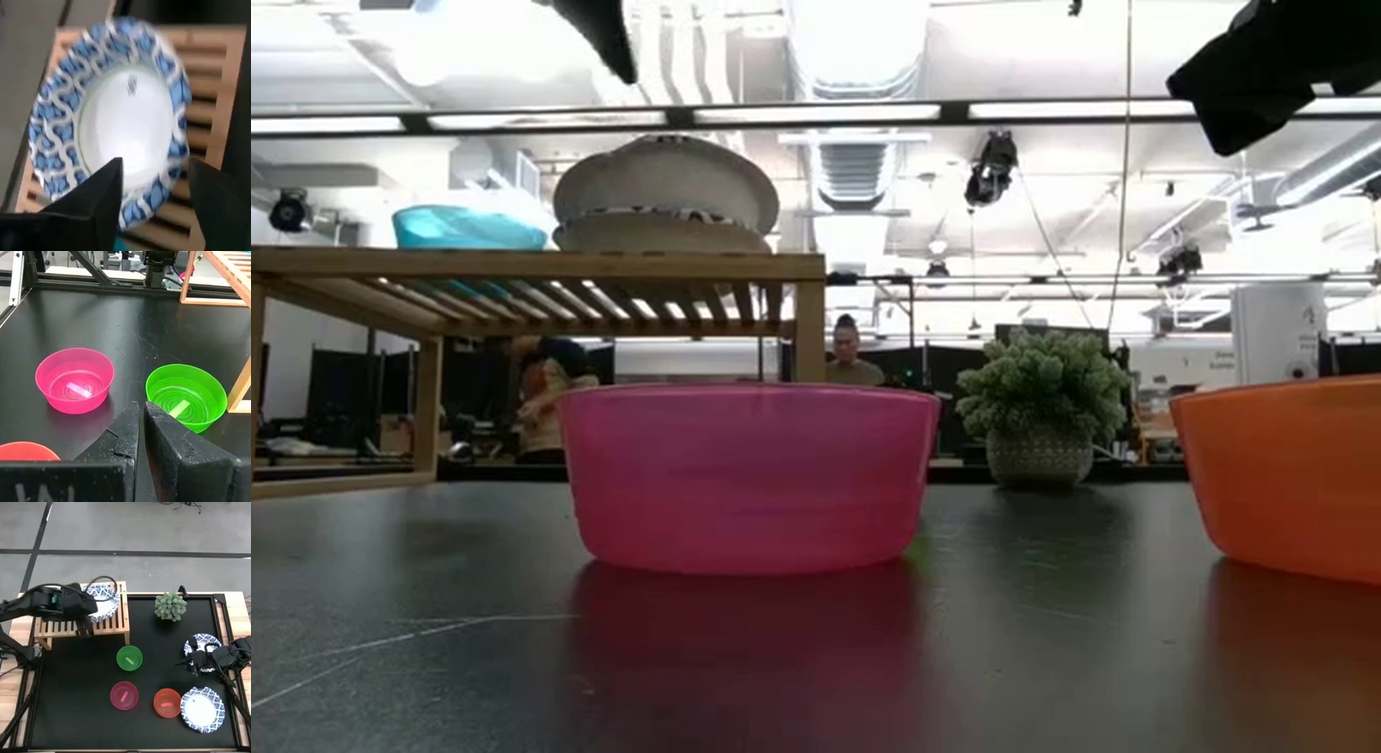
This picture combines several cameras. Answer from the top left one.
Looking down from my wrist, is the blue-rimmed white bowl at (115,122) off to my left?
yes

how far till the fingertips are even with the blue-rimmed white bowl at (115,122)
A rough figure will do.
About 0.15 m along the axis.

